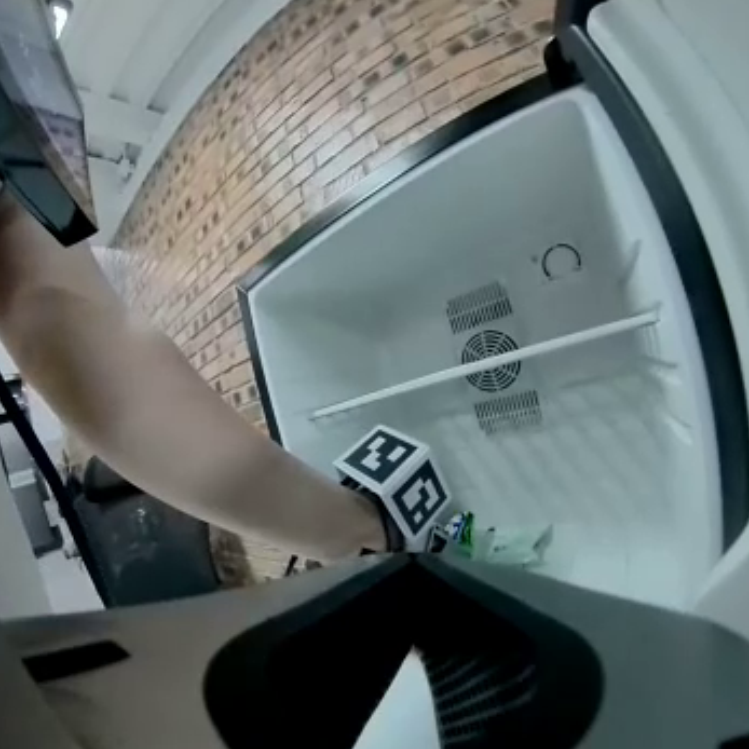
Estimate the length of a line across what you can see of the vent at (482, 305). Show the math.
True size ≈ 8.3 cm
Edge pixels: (449, 318), (508, 296)
Size in pixels = √((508 - 449)² + (318 - 296)²) = 63 px
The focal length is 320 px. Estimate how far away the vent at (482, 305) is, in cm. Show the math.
Depth = focal length × true size / size in pixels = 320 × 8.3 / 63 = 42.2 cm
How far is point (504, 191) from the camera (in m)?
0.250
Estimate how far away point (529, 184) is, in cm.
24.3
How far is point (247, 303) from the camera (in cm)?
35.0
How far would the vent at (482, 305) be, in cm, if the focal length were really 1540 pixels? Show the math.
Depth = focal length × true size / size in pixels = 1540 × 8.3 / 63 = 202.9 cm
